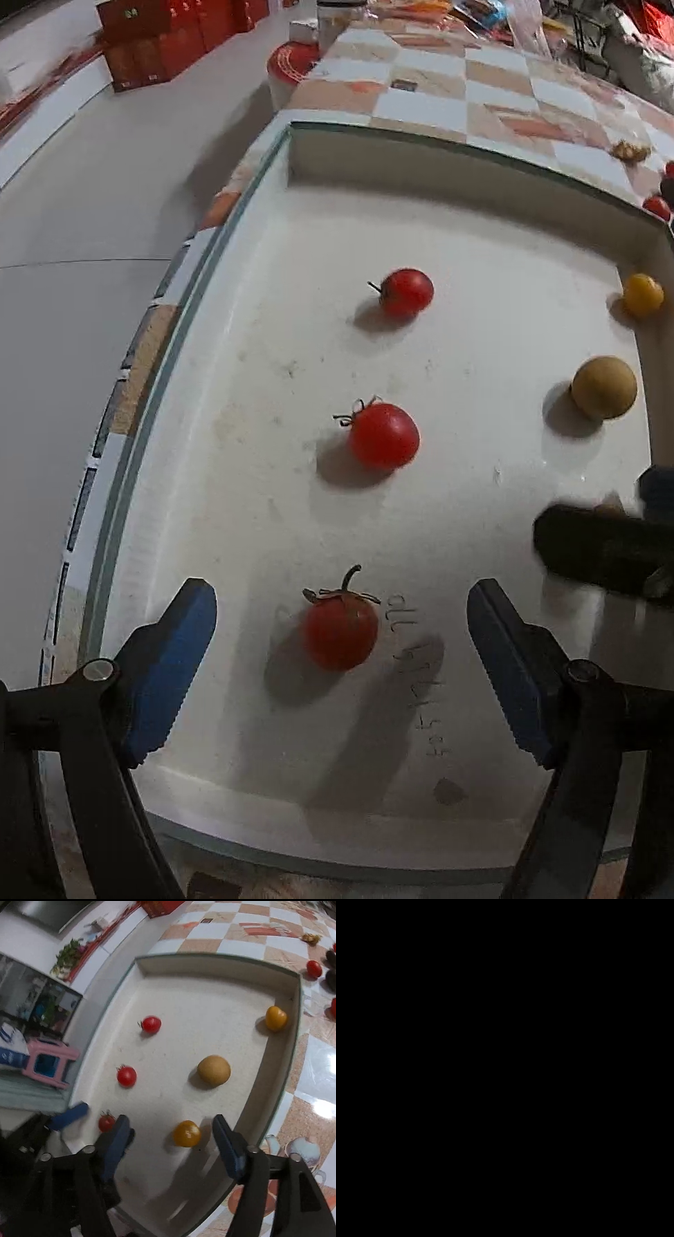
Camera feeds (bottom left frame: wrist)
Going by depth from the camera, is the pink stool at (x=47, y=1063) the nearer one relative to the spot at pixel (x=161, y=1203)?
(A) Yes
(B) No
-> (B)
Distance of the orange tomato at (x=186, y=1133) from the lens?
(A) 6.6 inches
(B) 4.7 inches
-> (B)
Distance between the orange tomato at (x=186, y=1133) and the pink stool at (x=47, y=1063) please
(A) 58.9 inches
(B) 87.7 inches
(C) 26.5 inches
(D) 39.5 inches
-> (A)
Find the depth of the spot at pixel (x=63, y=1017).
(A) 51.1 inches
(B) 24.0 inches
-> (A)
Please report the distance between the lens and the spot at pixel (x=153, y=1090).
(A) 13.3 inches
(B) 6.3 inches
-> (B)
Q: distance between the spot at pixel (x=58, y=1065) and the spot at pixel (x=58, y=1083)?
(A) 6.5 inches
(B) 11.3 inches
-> (A)
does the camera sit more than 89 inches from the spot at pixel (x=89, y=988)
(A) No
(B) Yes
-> (A)
